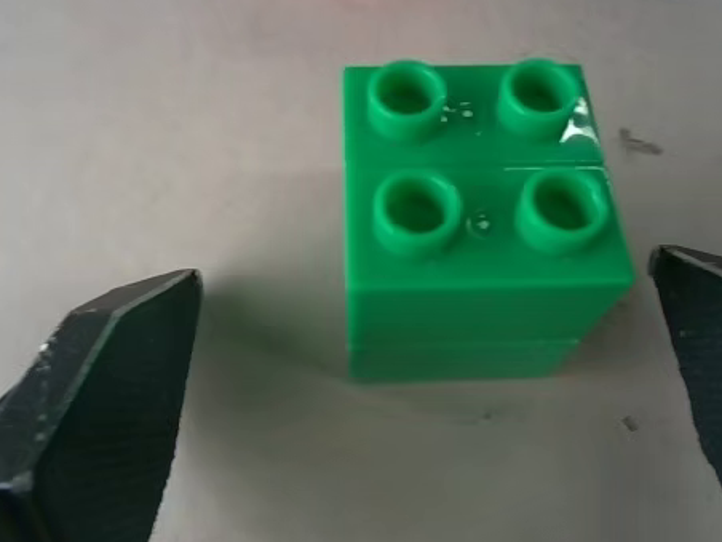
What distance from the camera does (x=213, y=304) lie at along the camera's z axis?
10.3 cm

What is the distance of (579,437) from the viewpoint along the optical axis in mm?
92

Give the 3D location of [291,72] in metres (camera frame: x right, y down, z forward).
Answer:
(-0.014, -0.039, 0.122)

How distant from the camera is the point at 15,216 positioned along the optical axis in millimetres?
110

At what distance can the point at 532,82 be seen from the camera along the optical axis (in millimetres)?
81

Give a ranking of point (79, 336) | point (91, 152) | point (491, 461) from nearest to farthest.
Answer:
point (79, 336), point (491, 461), point (91, 152)

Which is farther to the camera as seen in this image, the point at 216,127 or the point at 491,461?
the point at 216,127

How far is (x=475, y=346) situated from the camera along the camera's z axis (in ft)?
0.281

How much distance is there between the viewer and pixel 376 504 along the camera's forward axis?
0.090 meters

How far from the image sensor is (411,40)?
125mm

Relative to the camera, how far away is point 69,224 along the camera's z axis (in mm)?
109

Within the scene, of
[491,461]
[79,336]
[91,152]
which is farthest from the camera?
[91,152]

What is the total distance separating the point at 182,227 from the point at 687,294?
8.0 cm

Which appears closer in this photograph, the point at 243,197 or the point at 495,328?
the point at 495,328

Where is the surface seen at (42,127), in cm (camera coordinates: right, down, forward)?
(-6.0, -2.7, 11.8)

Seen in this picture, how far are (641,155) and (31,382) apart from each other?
0.101 meters

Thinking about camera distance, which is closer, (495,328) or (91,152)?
(495,328)

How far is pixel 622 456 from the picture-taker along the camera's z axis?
0.090 metres

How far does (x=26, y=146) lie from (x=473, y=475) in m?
0.098

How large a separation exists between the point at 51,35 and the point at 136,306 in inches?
3.18

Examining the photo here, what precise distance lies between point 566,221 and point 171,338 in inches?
2.12

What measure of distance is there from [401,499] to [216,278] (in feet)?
0.148

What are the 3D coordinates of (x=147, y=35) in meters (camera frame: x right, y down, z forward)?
(-0.043, -0.048, 0.127)
